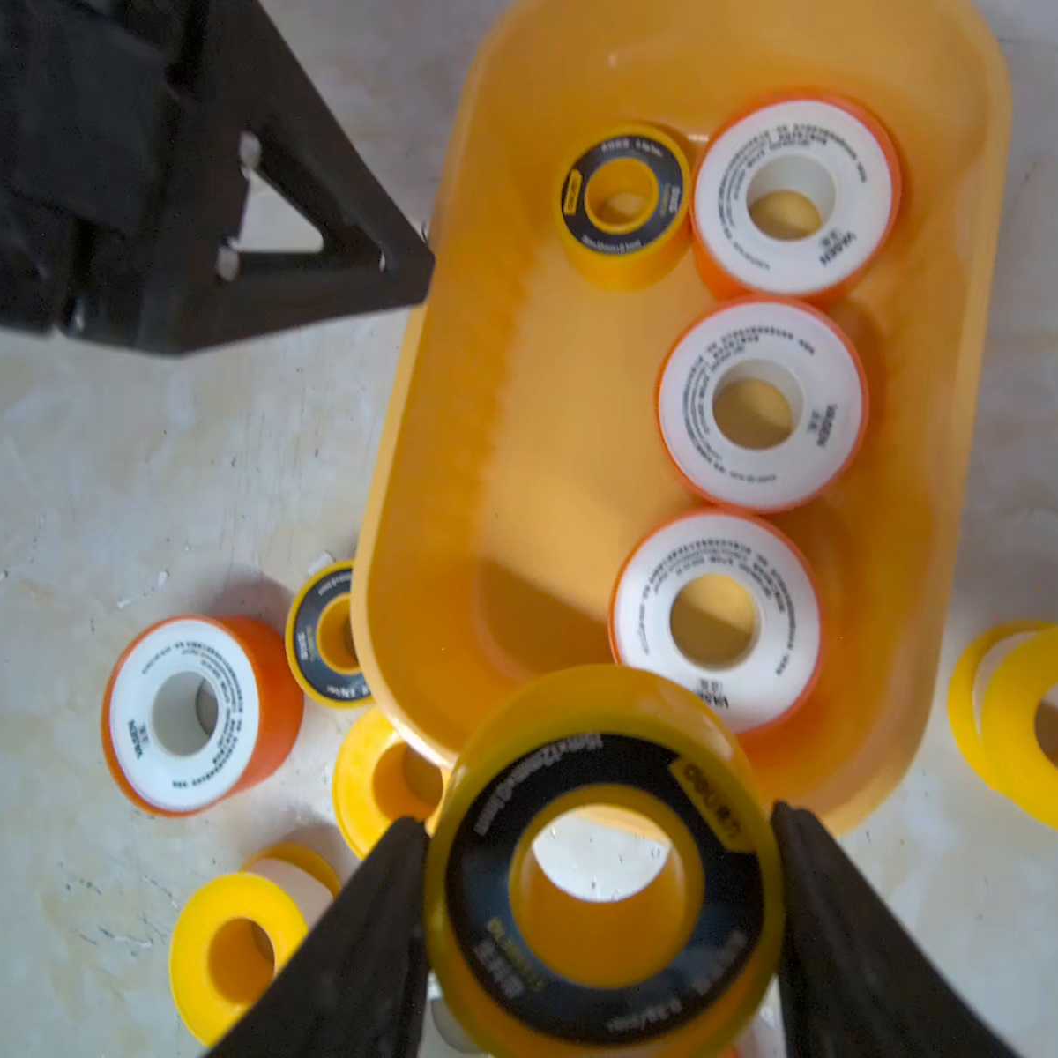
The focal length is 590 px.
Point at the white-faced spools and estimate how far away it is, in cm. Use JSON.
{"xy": [692, 431], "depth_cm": 21.5}
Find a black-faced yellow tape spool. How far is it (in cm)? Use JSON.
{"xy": [585, 724], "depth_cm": 7.7}
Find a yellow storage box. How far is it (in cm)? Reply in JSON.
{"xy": [503, 368], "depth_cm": 24.4}
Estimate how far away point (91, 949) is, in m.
0.253
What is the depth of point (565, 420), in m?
0.246
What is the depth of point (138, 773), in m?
0.233
